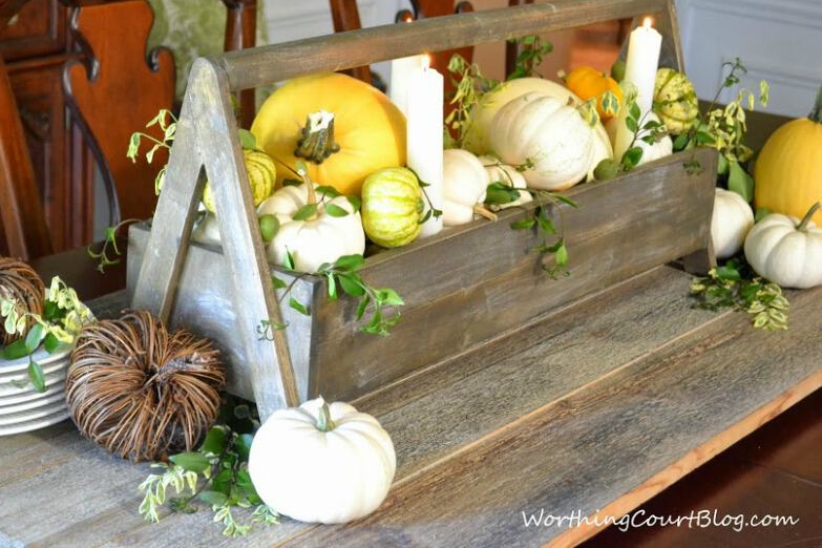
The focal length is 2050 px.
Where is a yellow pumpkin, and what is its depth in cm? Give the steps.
Location: (332, 130)
Opposite edges: (256, 117), (405, 143)
Apparent span = √((405 - 256)² + (143 - 117)²) = 151 px
True span ≈ 20.0 cm
Depth = focal length · true span / apparent span = 2050 · 20.0 / 151 = 271.5 cm
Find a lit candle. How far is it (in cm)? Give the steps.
Location: (426, 135)
Opposite edges: (422, 56), (433, 234)
Apparent span = √((433 - 422)² + (234 - 56)²) = 178 px
True span ≈ 23.1 cm
Depth = focal length · true span / apparent span = 2050 · 23.1 / 178 = 266.0 cm
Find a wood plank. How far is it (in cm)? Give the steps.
Location: (439, 36)
Opposite edges: (225, 67), (672, 1)
Apparent span = √((672 - 225)² + (67 - 1)²) = 452 px
True span ≈ 59.6 cm
Depth = focal length · true span / apparent span = 2050 · 59.6 / 452 = 270.3 cm
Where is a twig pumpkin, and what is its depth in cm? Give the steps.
Location: (143, 385)
Opposite edges: (69, 371), (218, 404)
Apparent span = √((218 - 69)² + (404 - 371)²) = 153 px
True span ≈ 18.3 cm
Depth = focal length · true span / apparent span = 2050 · 18.3 / 153 = 245.2 cm
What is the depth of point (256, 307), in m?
2.458
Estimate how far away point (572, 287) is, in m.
2.930
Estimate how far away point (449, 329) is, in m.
2.702
